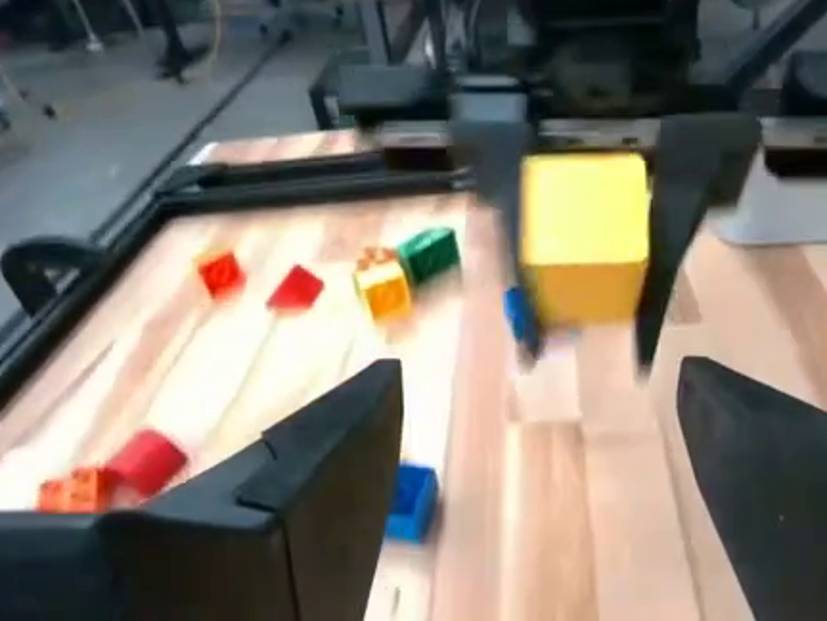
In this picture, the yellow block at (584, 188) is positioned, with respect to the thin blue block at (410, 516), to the right.
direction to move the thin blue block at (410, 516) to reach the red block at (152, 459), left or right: left
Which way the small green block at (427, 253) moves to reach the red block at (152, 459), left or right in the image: left.
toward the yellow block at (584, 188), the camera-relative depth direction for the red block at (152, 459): closer
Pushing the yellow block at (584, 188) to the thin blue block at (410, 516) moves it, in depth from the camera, farther
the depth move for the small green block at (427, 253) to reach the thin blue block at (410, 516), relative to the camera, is closer
